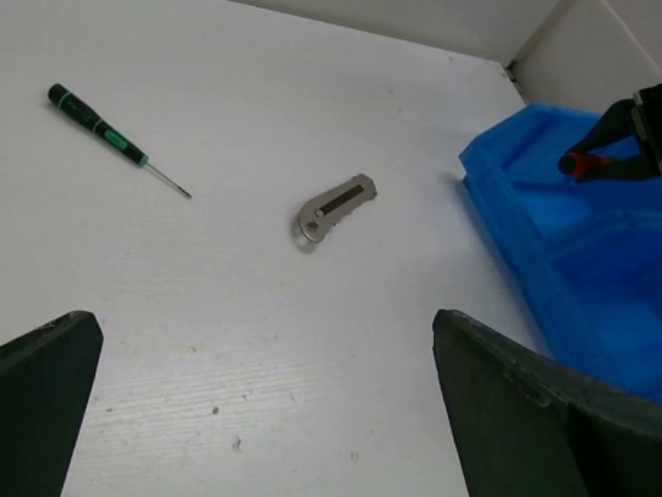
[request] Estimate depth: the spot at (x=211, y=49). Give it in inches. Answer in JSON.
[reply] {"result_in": 23.4}
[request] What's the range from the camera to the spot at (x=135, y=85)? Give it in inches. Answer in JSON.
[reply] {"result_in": 20.2}
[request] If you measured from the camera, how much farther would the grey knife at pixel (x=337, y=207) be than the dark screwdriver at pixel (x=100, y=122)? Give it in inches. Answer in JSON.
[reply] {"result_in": 3.1}
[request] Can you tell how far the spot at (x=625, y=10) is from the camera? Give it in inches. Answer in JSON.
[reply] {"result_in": 31.6}
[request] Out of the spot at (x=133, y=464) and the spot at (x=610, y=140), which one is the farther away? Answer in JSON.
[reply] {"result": "spot at (x=610, y=140)"}
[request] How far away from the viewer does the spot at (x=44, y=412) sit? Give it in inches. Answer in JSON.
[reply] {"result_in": 4.5}
